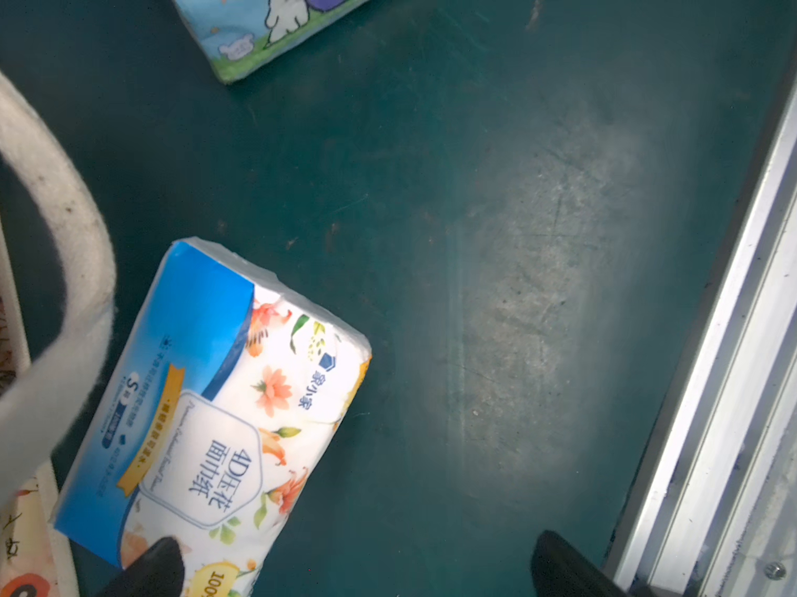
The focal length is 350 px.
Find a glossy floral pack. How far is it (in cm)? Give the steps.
Position in the image: (240, 373)
Endpoints: (110, 381), (305, 482)
Size in pixels = sqrt((305 - 110)^2 + (482 - 381)^2) = 220 px
Physical size: about 8.1 cm
Depth = focal length * physical size / size in pixels = 350 * 8.1 / 220 = 12.9 cm
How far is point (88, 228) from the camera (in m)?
0.108
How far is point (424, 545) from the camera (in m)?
0.209
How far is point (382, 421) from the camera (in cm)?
20.2
